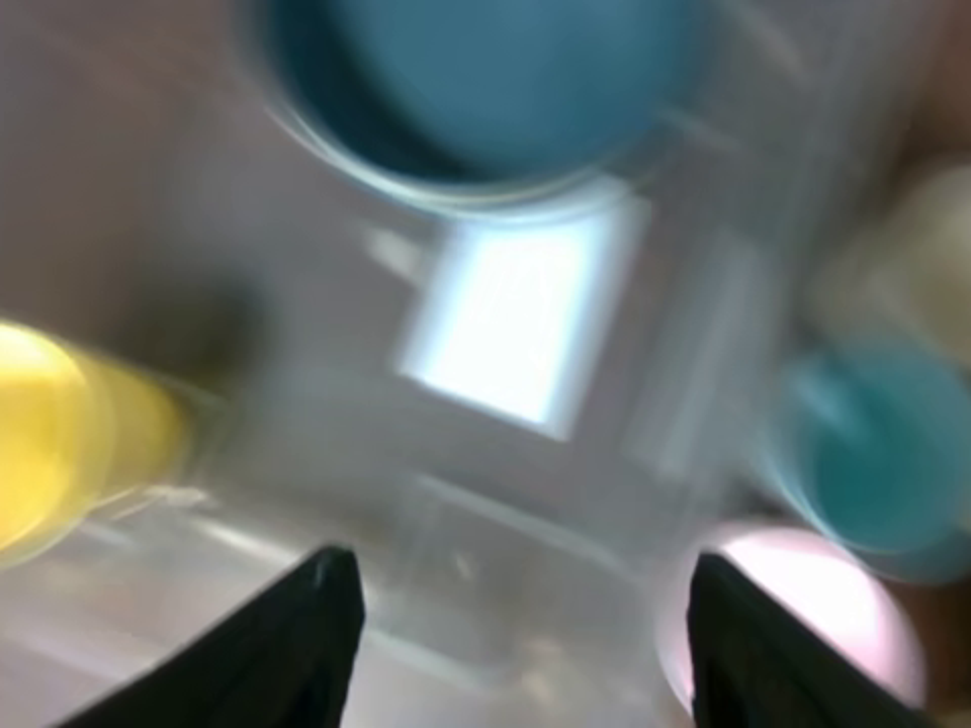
the yellow cup at [25, 431] L/R of the gripper	left
the yellow cup at [25, 431] ahead of fingertips along the tool axis	0.11 m
